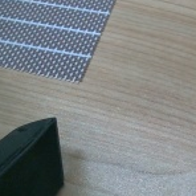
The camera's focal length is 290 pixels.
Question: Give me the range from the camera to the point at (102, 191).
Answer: Approx. 9.8 cm.

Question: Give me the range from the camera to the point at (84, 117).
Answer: Approx. 11.4 cm.

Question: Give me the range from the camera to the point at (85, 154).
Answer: Approx. 10.6 cm.

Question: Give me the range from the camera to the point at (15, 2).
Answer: Approx. 15.2 cm.

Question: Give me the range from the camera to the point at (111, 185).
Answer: Approx. 9.8 cm.

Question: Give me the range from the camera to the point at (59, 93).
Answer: Approx. 12.1 cm.

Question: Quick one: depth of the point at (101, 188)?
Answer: Approx. 9.9 cm.

